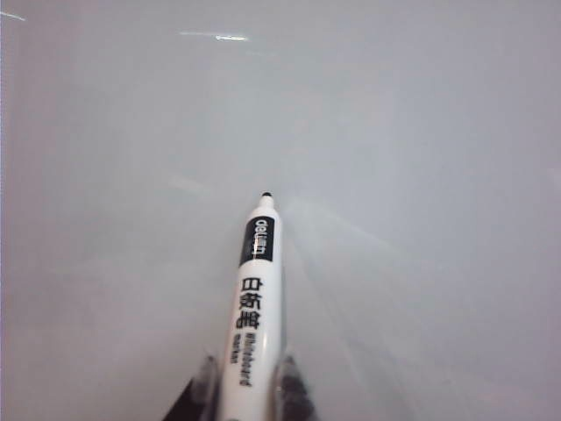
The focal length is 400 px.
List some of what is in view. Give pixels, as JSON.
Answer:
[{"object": "pen", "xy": [257, 288]}, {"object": "whiteboard", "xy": [422, 132]}]

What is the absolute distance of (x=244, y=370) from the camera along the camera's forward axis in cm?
8.7
